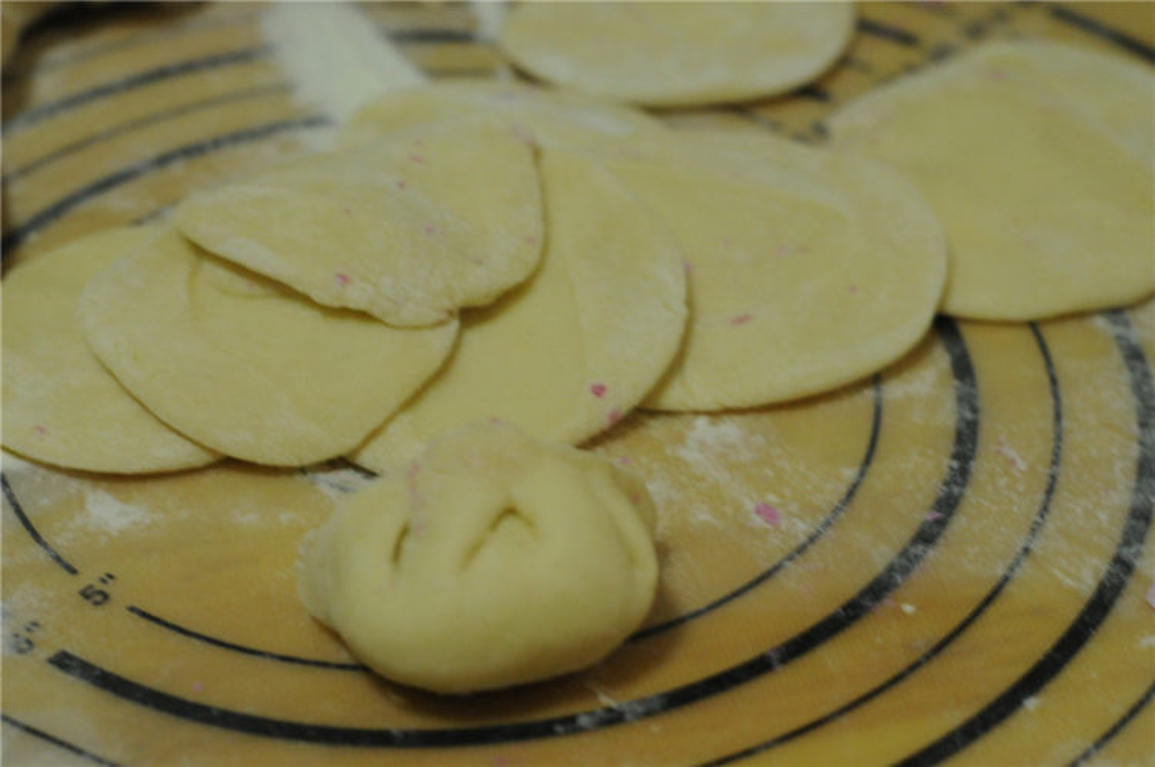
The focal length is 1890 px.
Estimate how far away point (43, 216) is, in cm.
34.7
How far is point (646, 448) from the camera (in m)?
0.298
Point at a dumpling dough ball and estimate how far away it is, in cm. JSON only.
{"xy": [485, 562], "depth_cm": 24.8}
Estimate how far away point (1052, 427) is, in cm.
30.7
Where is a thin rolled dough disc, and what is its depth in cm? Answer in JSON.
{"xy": [250, 356], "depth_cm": 28.8}
